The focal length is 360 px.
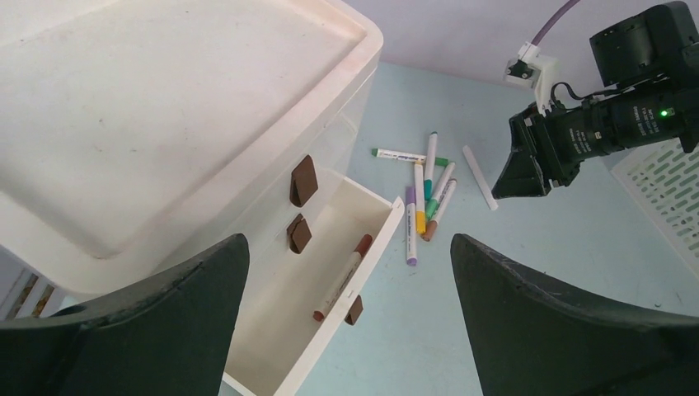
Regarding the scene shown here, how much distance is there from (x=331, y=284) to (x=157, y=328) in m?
0.35

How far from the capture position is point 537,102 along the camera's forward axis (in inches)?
15.37

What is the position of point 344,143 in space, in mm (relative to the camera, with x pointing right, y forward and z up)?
(-6, 327, 52)

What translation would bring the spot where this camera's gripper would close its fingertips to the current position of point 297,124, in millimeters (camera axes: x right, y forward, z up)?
(-31, 64, 63)

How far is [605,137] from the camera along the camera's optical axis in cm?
35.1

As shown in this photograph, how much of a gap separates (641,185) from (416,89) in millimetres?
418

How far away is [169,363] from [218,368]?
1.33 inches

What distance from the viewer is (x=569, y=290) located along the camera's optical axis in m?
0.09

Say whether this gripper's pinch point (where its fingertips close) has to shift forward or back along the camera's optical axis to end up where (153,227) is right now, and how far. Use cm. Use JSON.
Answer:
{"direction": "forward", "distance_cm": 1.9}

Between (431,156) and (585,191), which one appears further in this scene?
(585,191)

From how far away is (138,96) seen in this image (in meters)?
0.21

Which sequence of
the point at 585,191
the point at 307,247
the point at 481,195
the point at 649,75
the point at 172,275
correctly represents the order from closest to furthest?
the point at 172,275, the point at 649,75, the point at 307,247, the point at 481,195, the point at 585,191

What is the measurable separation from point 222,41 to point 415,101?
1.465 ft

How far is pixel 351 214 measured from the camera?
0.46 m

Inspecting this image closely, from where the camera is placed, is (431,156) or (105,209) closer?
(105,209)

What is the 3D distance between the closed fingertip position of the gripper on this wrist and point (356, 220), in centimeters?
30.9

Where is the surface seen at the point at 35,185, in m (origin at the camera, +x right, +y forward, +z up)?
(-0.153, 0.171, 0.007)

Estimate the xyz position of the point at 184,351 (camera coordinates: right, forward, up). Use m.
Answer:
(-0.044, 0.093, -0.040)

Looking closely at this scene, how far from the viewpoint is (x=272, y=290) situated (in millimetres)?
398

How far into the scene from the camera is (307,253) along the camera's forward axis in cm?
43.6

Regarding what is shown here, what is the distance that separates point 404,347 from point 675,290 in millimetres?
435

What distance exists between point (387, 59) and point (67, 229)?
64.1cm

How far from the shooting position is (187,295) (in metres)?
0.10

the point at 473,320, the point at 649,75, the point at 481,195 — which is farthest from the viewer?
the point at 481,195

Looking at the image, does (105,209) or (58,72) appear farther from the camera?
(58,72)

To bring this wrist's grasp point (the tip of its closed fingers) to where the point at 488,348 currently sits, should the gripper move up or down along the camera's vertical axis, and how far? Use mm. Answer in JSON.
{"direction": "down", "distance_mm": 28}

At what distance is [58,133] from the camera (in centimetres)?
19.0
